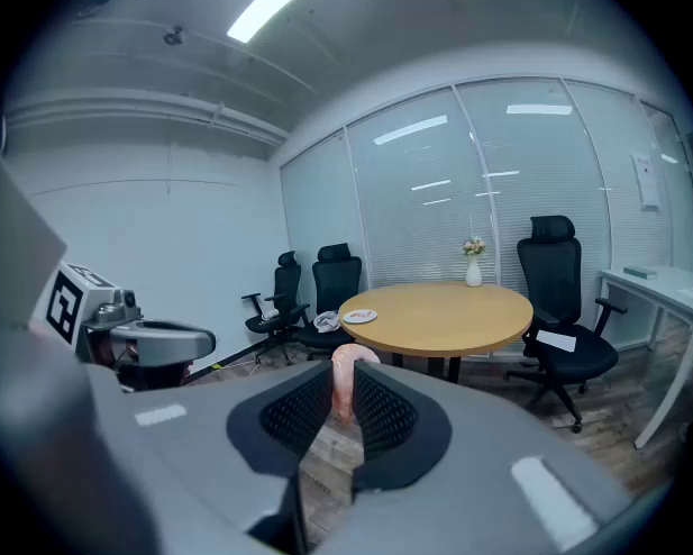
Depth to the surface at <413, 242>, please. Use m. 1.30
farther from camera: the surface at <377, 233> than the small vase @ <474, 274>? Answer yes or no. Yes
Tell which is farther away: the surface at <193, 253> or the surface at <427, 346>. surface at <193, 253>
